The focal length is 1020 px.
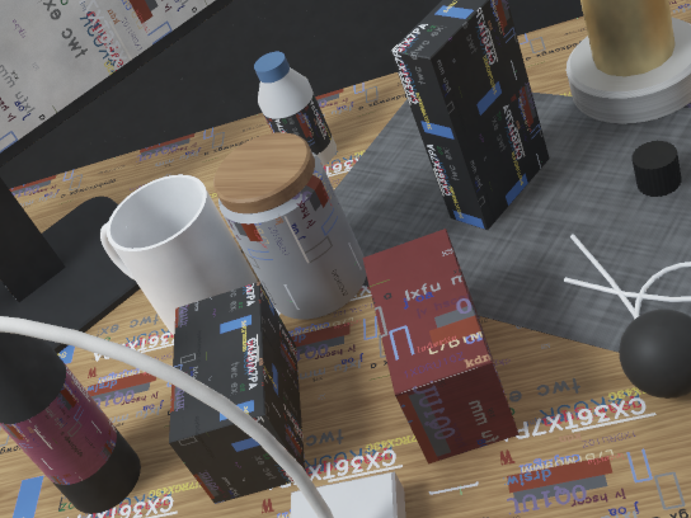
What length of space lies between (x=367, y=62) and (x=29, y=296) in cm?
166.3

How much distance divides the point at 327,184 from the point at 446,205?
0.123m

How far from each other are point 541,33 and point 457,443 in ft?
1.599

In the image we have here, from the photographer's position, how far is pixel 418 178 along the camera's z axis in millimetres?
910

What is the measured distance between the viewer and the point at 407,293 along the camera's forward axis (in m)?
0.700

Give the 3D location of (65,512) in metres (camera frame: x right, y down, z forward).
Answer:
(-0.213, 0.192, 0.770)

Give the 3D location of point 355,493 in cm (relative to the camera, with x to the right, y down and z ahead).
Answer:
(0.6, 15.2, 66.6)

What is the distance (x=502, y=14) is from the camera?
30.16 inches

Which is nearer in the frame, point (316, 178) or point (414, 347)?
point (414, 347)

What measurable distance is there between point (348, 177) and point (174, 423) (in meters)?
0.340

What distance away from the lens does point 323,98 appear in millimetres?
1055

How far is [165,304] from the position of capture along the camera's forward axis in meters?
0.828

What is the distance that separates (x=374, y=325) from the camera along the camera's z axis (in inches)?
31.55

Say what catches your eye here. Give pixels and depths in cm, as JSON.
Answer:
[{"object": "box", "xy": [248, 373], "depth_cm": 69.8}, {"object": "mug", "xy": [183, 255], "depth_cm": 79.3}, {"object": "ball", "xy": [666, 353], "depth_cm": 63.2}, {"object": "cap", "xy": [657, 168], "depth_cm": 77.8}]

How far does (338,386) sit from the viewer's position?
769 mm

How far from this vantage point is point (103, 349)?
574mm
